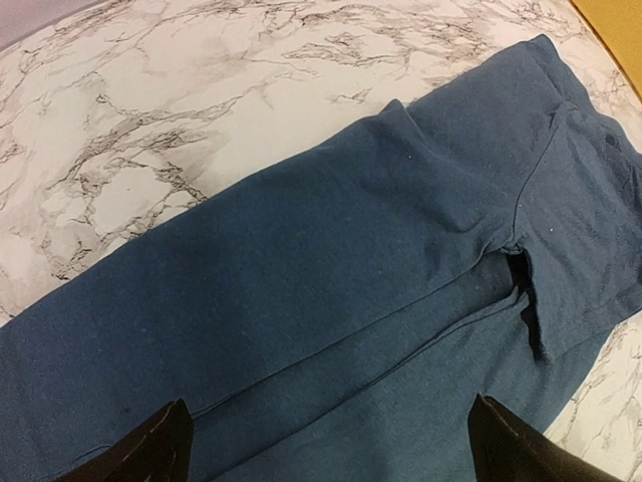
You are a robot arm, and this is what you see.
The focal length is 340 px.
how far away is the cloth at <351, 301> from the camera in this shot
Measure in cm. No need to be exact. Not visible? Then just say skip.
19 cm

is pixel <582, 84> further away than 20 cm from cam
yes

